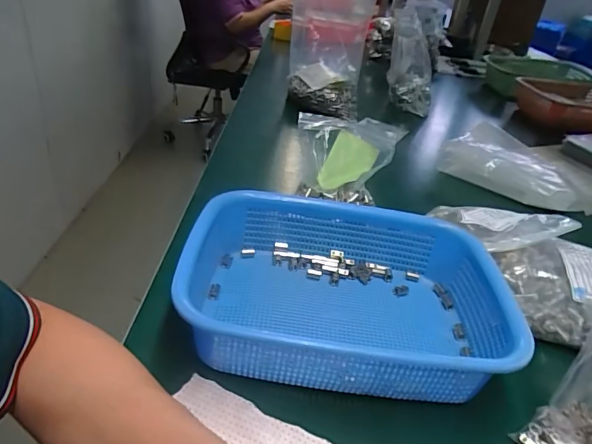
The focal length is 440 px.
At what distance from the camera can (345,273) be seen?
478 mm

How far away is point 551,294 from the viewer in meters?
0.468

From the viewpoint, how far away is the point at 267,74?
48.14 inches

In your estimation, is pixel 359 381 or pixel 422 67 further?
pixel 422 67

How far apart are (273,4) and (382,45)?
837 mm

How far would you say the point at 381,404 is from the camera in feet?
1.175

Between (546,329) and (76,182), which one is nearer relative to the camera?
(546,329)

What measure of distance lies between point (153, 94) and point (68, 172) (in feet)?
2.091

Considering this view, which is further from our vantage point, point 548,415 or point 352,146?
point 352,146

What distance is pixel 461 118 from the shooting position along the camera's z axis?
4.356ft

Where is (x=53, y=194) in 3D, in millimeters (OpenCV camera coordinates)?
(-1334, -151, 2440)

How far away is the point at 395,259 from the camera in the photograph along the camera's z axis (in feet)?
1.653

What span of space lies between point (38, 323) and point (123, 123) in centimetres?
249.4

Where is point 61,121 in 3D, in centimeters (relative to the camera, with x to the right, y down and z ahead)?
(-131.8, -56.6, 249.3)

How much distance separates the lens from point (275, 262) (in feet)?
1.590

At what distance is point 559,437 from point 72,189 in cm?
258.4

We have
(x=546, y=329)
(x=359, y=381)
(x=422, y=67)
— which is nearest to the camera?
(x=359, y=381)

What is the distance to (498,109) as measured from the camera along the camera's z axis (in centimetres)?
124.2

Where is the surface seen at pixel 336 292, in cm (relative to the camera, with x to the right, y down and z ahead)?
(4.2, 7.4, 46.4)

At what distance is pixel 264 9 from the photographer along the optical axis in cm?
199.4

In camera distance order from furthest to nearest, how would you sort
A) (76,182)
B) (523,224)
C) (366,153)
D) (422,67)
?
(76,182) > (422,67) > (366,153) > (523,224)

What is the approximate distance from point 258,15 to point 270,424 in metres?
2.025

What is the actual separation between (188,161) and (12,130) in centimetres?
91.8
